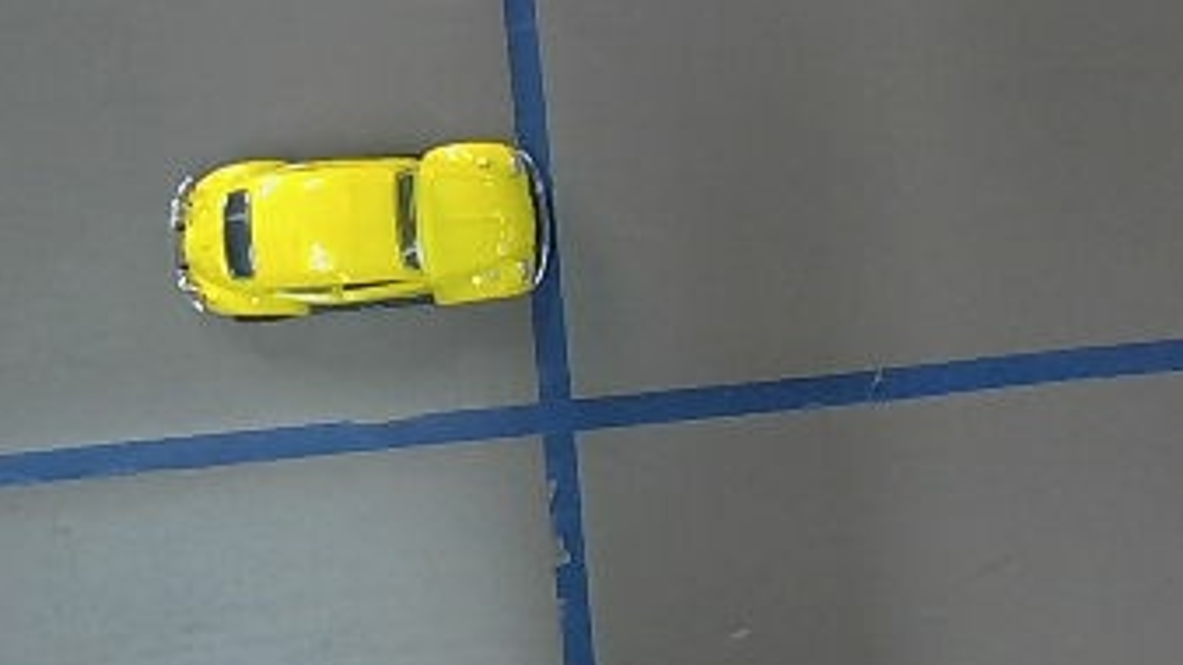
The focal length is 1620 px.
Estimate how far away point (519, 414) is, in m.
0.508
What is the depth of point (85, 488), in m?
0.507
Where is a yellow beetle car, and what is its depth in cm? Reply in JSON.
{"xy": [278, 236], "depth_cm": 46.2}
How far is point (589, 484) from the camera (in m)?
0.509
